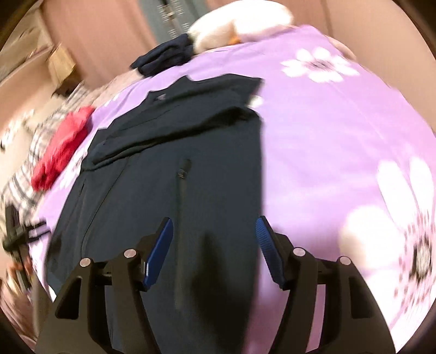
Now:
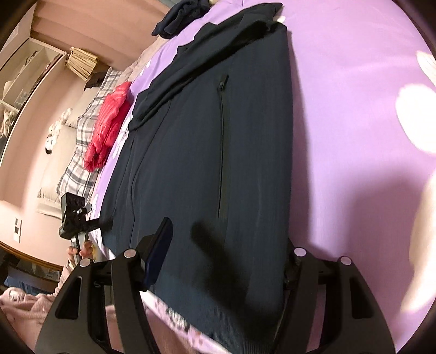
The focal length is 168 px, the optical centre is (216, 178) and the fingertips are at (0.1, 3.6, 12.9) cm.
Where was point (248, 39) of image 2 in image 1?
[219, 121]
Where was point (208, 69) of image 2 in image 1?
[174, 140]
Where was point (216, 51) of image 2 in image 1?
[184, 128]
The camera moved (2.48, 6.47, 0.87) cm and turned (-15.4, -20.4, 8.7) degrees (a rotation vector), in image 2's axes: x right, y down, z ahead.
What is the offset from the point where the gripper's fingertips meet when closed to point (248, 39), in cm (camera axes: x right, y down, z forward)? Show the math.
In image 1: (219, 121)
Lens distortion: too large to triangulate
Estimated depth: about 19.2 cm
Right of the camera: about 5.0 cm
Down from the camera: about -21.7 cm
Offset = (right, down, depth) - fingertips = (5.0, -21.7, 19.2) - (0.1, 3.6, 12.9) = (4.9, -25.3, 6.3) cm
Between the fingers? no
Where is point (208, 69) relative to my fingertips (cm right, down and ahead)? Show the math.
In image 1: (174, 140)
Lens distortion: too large to triangulate
Estimated depth: about 25.7 cm
Right of the camera: about -1.3 cm
Down from the camera: about -19.5 cm
Offset = (right, down, depth) - fingertips = (-1.3, -19.5, 25.7) - (0.1, 3.6, 12.9) = (-1.4, -23.1, 12.8) cm
Between the fingers? no
